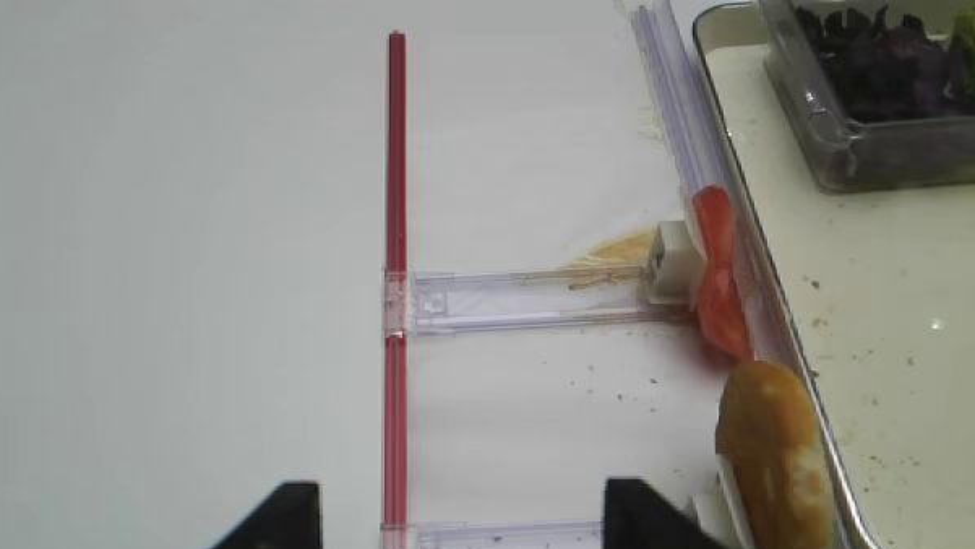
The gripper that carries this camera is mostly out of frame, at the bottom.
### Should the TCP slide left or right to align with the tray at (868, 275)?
Right

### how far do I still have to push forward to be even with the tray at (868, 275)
287 mm

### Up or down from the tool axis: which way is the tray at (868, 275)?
Down

